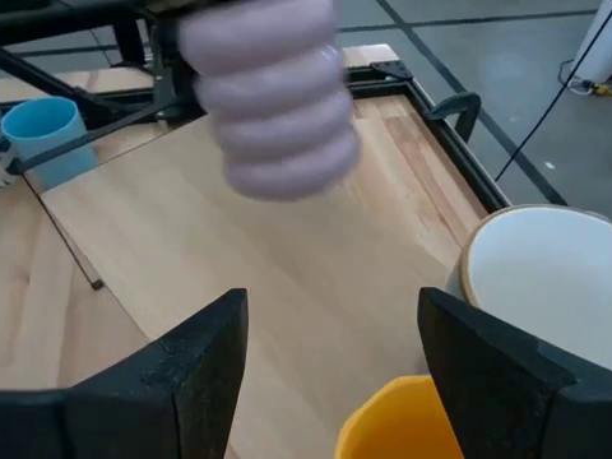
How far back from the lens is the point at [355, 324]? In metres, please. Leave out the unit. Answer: 0.29
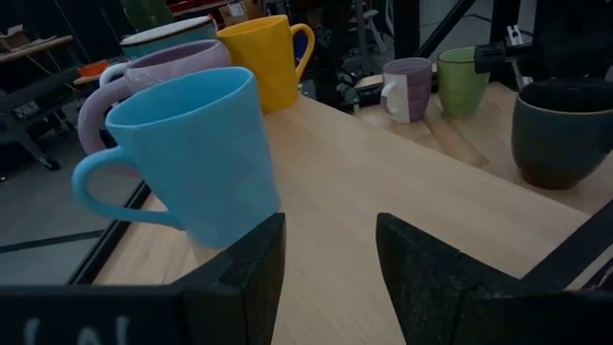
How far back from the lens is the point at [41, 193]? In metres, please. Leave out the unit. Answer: 2.55
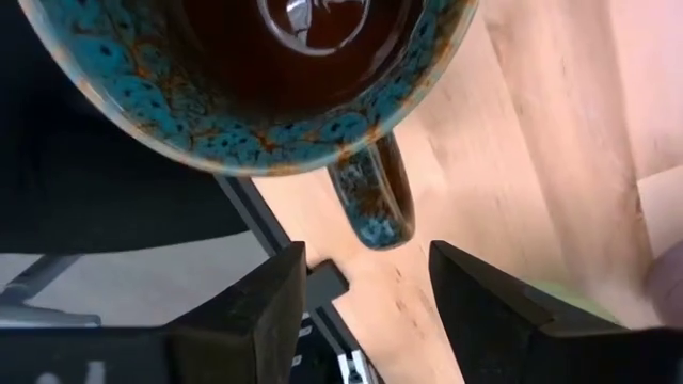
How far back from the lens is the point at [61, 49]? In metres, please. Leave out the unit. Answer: 0.07
